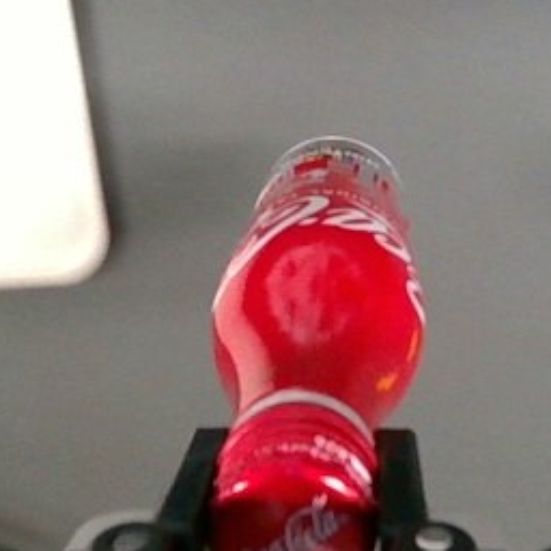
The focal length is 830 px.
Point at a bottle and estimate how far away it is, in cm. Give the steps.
Pixel: (317, 304)
Opposite edges: (217, 370), (413, 372)
Span in pixels = √((413 - 217)² + (372 - 370)²) = 196 px
Physical span ≈ 4.2 cm
Distance from the camera = focal length · physical span / span in pixels = 830 · 4.2 / 196 = 17.8 cm
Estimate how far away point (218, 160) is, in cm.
50.0
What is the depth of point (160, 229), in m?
0.513
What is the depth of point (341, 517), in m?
0.125
